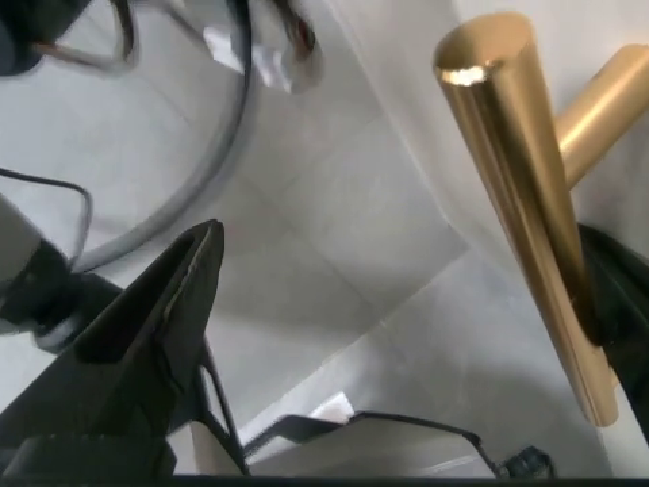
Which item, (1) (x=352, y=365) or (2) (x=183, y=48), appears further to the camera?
(1) (x=352, y=365)

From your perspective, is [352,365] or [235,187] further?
[352,365]

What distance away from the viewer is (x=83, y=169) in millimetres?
559

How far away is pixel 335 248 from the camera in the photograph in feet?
2.414

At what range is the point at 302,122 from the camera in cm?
58.7

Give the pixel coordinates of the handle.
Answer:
(526, 203)

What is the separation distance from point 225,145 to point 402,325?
51.5 cm

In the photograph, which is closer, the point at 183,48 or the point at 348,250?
the point at 183,48

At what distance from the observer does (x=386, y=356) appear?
35.07 inches

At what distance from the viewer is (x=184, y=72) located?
0.518 m

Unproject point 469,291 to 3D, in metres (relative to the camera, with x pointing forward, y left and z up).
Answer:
(0.815, -0.276, -0.091)

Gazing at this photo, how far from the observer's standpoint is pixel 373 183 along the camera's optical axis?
2.217 feet

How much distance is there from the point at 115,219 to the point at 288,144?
24.9 centimetres

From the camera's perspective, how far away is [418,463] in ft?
1.650

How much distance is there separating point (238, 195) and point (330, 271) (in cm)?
22.0

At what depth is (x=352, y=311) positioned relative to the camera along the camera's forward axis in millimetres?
847

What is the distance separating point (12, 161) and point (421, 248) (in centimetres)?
59.9

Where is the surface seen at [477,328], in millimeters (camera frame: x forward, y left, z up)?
(775, -278, -153)
